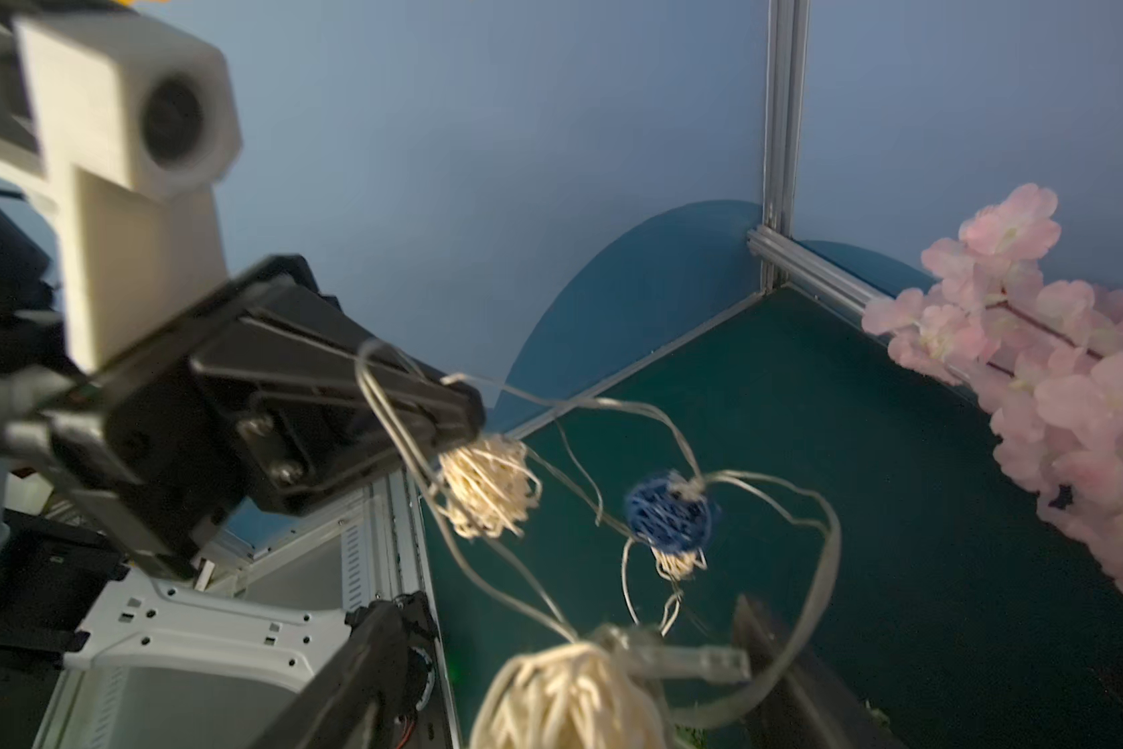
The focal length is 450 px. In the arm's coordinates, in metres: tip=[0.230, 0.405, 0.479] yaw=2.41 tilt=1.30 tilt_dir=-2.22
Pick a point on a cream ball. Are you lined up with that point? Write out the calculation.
Cream ball: pixel (568, 723)
Spot straight below the gripper: below the image
Error right in the image ~ 0.000 m
Error up in the image ~ -0.017 m (as if seen from straight overhead; perspective puts the point's pixel above the landing spot)
Image right, in the arm's axes = (cos(yaw), sin(yaw)) = (cos(2.41), sin(2.41)) = (-0.744, 0.668)
Image up, in the arm's axes = (-sin(yaw), cos(yaw)) = (-0.668, -0.744)
Move = error right * image right + error up * image up = 0.000 * (-0.744, 0.668) + (-0.017) * (-0.668, -0.744) = (0.011, 0.013) m
Goal = tip + move = (0.230, 0.405) + (0.011, 0.013) = (0.241, 0.418) m
Distance to move = sqrt(0.011**2 + 0.013**2) = 0.017 m
Lined up (within 0.02 m)? 0.017 < 0.02, so yes
